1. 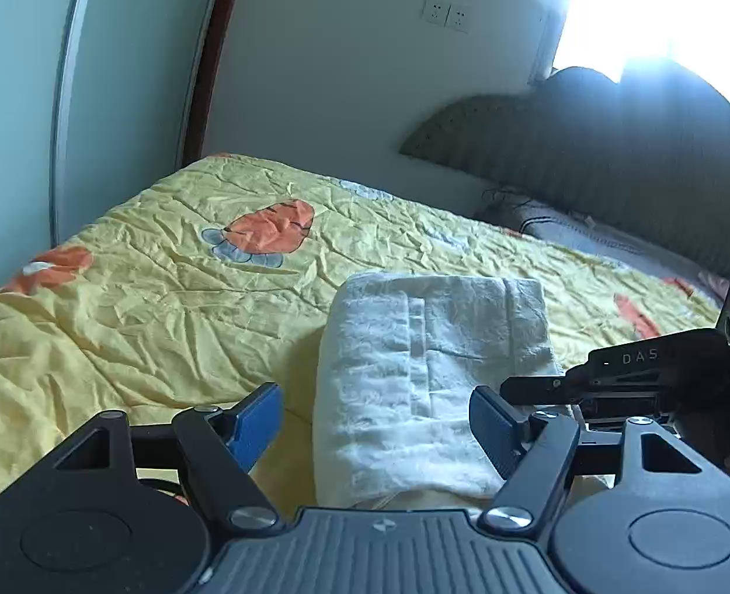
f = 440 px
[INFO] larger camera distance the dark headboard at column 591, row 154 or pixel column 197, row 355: dark headboard at column 591, row 154
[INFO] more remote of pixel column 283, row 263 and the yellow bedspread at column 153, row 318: pixel column 283, row 263
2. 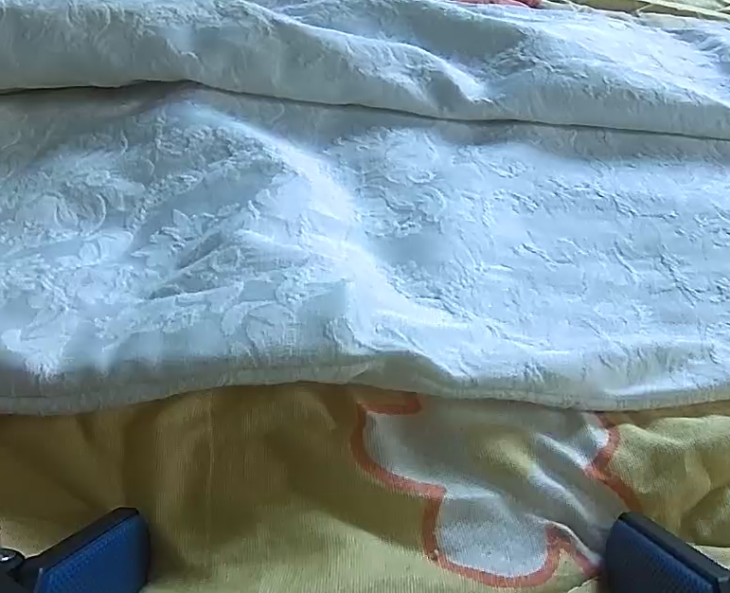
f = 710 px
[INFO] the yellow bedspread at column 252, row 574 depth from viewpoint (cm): 13.1
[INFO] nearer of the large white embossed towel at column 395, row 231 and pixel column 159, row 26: large white embossed towel at column 395, row 231
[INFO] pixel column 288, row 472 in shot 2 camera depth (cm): 15.1
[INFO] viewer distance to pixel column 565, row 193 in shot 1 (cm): 150.5
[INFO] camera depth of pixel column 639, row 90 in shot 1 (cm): 130.2
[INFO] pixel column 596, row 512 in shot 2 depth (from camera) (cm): 14.4
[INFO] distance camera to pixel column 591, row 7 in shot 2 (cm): 38.8
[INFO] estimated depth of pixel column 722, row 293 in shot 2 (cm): 19.6
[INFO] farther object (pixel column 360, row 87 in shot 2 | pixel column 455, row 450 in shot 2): pixel column 360, row 87 in shot 2
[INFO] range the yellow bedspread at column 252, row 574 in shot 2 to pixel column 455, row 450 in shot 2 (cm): 5.2
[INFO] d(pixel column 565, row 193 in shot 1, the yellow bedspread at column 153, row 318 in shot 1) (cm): 156.6
